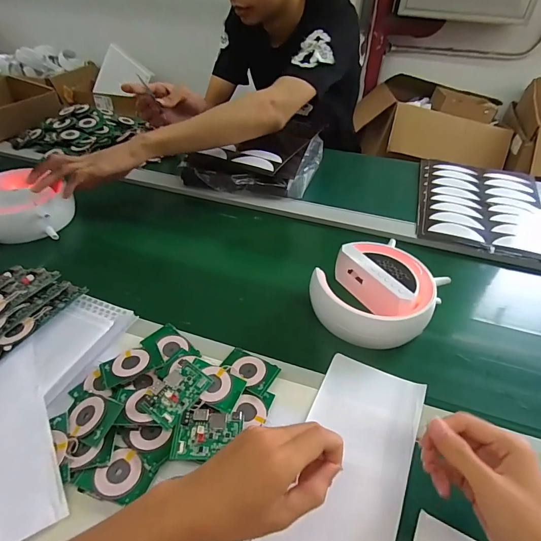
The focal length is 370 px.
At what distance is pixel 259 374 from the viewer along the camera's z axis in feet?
1.280

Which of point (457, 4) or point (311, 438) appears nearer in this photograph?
point (311, 438)

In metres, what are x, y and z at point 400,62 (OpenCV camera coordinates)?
(0.596, -0.954, 1.673)

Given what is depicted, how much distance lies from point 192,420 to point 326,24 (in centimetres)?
83.2

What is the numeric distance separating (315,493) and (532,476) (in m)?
0.158

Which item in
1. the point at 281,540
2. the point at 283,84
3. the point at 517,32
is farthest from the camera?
the point at 517,32

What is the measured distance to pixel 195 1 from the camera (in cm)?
215.6

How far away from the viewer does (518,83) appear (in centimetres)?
164.6

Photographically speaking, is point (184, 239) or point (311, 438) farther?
point (184, 239)

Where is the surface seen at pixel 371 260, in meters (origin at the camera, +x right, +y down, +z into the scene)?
(0.134, -0.014, 0.485)

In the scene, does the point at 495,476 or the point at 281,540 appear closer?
the point at 495,476

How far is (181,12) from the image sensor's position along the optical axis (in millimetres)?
2160

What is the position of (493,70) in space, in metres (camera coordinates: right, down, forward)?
(0.999, -0.899, 1.640)

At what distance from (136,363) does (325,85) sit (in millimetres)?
752

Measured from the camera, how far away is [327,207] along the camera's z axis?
67.3 centimetres

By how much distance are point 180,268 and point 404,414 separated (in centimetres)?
62.4

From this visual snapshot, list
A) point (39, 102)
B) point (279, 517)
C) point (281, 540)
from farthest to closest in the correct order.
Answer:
1. point (39, 102)
2. point (281, 540)
3. point (279, 517)

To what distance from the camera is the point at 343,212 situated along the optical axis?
668mm

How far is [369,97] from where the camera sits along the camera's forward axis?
60.60 inches

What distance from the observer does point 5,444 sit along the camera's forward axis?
12.22 inches

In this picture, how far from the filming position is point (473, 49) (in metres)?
1.606

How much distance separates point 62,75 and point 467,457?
90.12 inches

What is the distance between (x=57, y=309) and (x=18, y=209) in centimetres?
23.1
